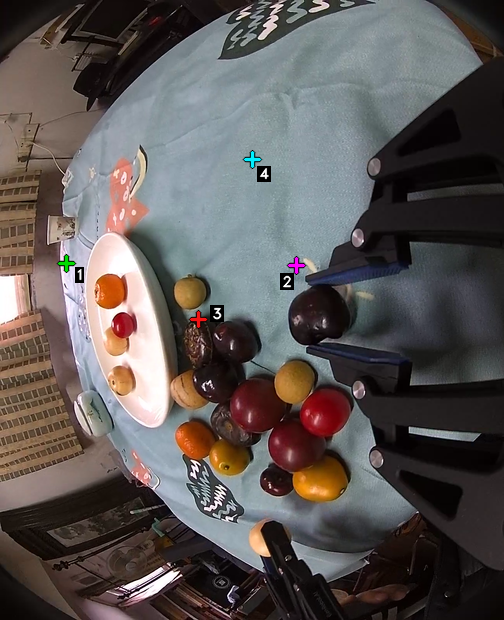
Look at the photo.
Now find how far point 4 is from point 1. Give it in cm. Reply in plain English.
Around 66.0 centimetres, point to point.
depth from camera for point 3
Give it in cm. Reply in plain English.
Its depth is about 18.7 centimetres.
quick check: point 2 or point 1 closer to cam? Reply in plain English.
Point 2 sits closer.
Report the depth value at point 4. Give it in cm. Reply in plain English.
I'd estimate 14.3 centimetres.
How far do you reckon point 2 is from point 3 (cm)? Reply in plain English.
That's roughly 9.0 centimetres.
